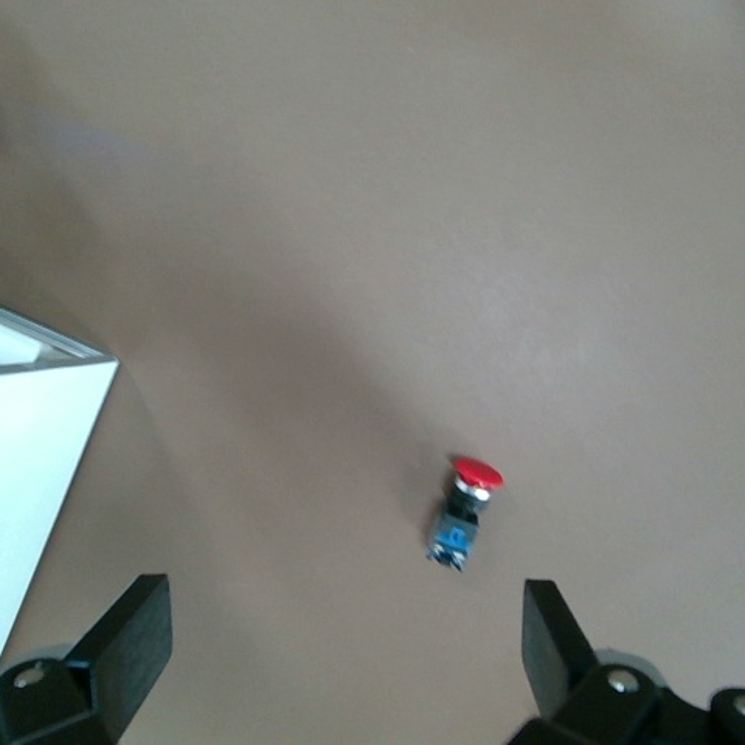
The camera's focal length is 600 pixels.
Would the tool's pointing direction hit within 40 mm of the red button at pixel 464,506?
No.
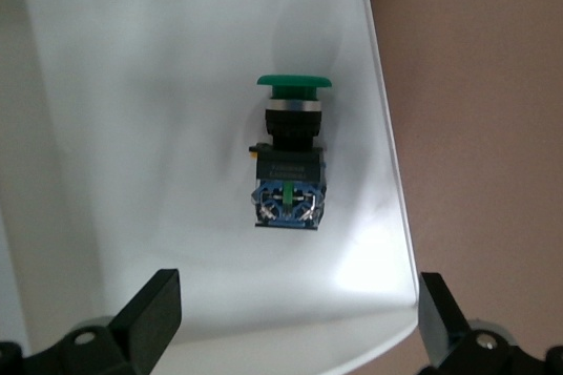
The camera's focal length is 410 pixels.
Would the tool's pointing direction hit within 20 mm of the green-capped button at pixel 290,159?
No.
